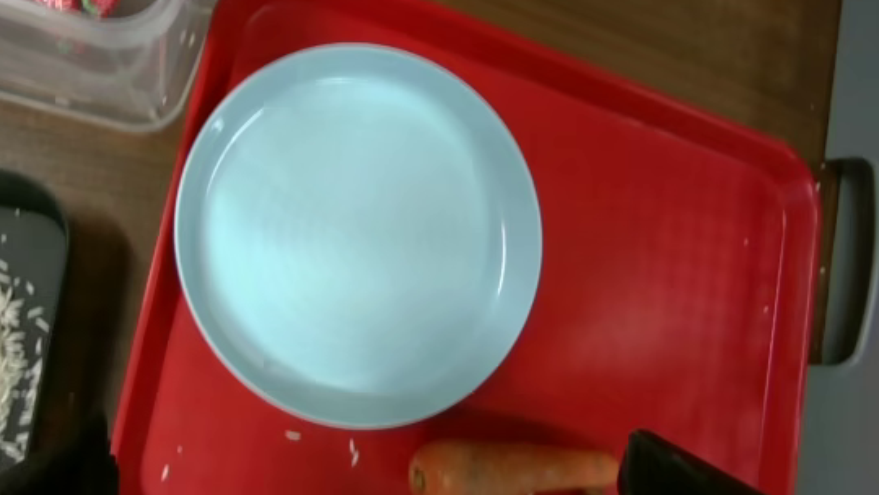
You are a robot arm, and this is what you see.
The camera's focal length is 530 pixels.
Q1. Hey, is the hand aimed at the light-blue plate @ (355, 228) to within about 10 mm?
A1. no

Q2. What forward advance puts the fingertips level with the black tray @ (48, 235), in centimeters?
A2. 14.4 cm

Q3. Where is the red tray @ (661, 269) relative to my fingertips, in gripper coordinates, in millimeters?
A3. right by 186 mm, down by 73 mm, forward by 228 mm

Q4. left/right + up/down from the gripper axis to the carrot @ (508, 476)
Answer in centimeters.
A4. right by 7.0 cm, down by 13.3 cm

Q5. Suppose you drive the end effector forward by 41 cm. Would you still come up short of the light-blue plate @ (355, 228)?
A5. no

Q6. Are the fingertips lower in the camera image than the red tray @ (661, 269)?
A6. yes

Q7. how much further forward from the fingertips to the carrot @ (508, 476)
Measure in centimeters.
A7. 11.8 cm

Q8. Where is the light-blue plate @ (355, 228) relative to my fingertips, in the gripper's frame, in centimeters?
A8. left by 0.6 cm, down by 2.9 cm, forward by 18.4 cm

